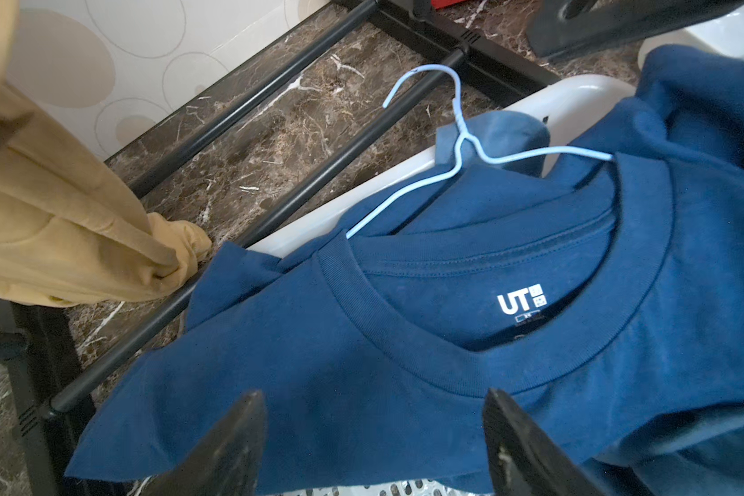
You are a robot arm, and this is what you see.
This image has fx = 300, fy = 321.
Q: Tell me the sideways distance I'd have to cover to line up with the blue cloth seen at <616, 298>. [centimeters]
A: right by 11.5 cm
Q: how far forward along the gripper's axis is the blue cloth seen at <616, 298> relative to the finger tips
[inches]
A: 2.1 in
